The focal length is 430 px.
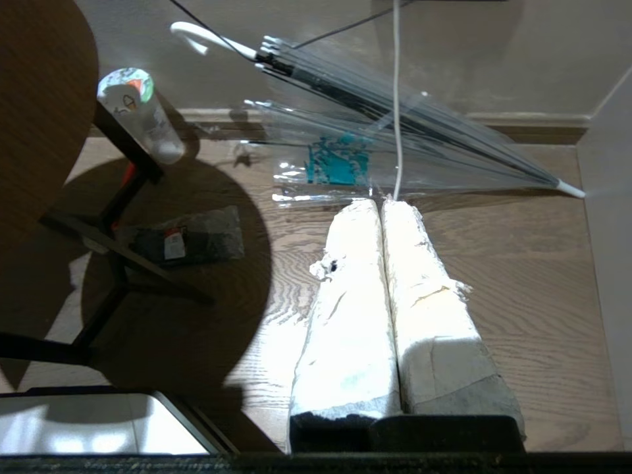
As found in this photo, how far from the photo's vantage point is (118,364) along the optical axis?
29.49 inches

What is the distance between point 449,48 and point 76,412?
672mm

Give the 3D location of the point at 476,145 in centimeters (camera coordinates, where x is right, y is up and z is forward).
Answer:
(26.3, 15.0, 67.8)

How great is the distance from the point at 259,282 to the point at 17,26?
53.8 cm

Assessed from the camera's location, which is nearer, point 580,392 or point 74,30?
point 74,30

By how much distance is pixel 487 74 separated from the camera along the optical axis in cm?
66.3

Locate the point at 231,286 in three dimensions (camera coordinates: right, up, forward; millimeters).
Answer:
(-151, -89, 773)

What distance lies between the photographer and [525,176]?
72.7 centimetres

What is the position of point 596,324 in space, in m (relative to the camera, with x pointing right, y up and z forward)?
(0.477, -0.149, 0.686)

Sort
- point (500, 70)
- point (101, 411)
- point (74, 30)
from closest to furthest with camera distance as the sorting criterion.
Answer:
point (74, 30) < point (101, 411) < point (500, 70)

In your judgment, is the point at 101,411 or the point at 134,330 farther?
the point at 134,330

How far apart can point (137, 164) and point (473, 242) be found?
62.7 cm

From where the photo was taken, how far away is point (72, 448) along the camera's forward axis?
1.496ft

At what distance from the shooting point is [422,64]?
652 millimetres

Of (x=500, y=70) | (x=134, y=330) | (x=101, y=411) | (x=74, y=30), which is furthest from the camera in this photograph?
(x=134, y=330)

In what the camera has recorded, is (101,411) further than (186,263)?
No

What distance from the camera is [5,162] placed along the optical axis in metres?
0.300

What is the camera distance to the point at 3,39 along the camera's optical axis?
28.1 cm

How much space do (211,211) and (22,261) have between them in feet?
1.193

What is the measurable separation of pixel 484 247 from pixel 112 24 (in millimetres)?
697

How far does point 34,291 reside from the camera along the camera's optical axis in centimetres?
80.6

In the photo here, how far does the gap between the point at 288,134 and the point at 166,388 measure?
0.471 meters

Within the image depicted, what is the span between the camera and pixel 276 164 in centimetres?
72.6
